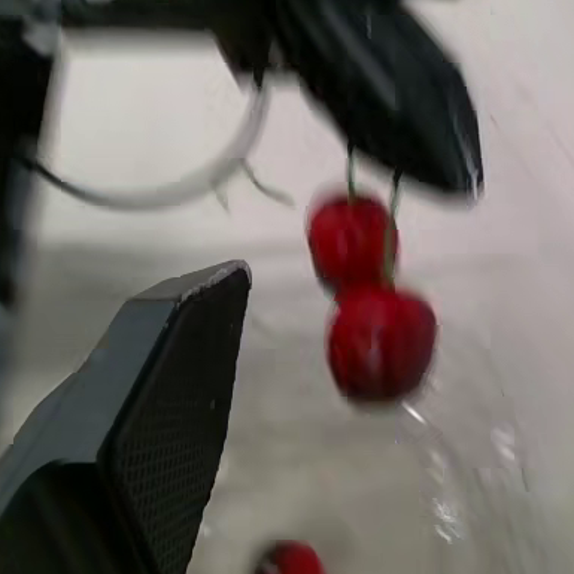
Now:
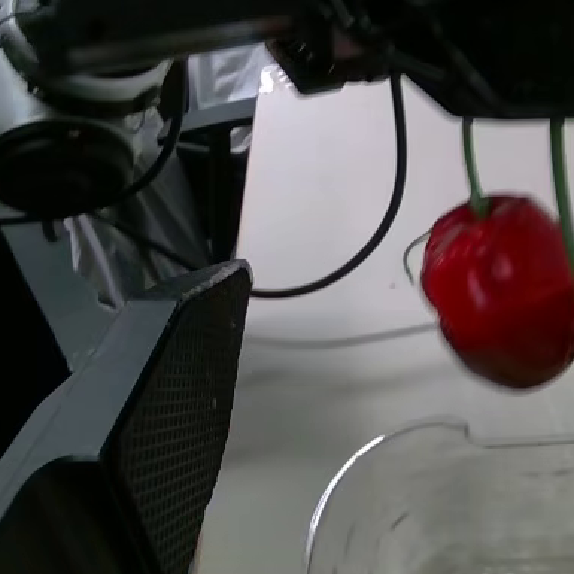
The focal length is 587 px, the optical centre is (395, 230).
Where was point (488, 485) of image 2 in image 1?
[289, 380]
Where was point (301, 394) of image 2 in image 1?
[121, 301]
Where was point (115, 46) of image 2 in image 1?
moved
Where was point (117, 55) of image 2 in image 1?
moved
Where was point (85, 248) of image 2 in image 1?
out of view
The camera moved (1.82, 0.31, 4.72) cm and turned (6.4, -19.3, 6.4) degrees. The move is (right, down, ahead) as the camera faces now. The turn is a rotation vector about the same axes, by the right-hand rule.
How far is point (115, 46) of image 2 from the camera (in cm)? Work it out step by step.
Same point in image 1: it moved, so can't triangulate
Depth ~ 11.1 cm
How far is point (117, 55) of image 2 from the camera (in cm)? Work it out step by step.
Same point in image 1: it moved, so can't triangulate
Depth ~ 11.3 cm
